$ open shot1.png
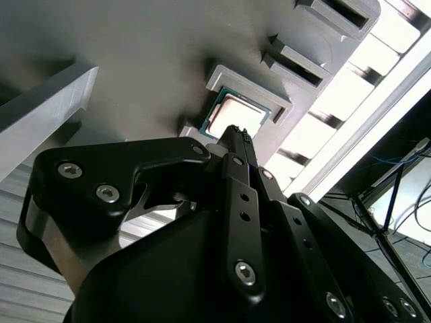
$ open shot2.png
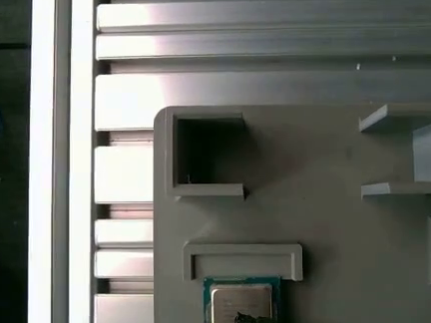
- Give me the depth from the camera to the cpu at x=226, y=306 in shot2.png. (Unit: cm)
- 18.6 cm
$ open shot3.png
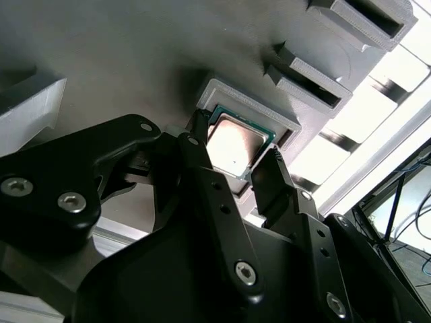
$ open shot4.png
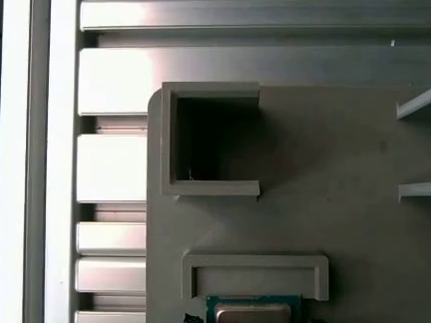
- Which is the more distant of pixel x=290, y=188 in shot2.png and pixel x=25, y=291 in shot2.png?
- Pixel x=25, y=291 in shot2.png
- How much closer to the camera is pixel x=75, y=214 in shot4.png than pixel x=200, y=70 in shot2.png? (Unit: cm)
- 3.8 cm
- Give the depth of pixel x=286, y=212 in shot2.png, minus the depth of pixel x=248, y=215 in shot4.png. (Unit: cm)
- 3.4 cm
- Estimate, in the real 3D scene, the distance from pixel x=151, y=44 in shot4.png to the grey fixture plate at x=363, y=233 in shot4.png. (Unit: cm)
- 12.8 cm
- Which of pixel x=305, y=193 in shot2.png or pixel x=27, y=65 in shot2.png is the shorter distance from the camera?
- Pixel x=305, y=193 in shot2.png
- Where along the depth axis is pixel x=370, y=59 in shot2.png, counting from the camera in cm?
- 21.3 cm
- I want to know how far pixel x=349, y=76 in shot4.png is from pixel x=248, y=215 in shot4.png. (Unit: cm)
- 7.7 cm
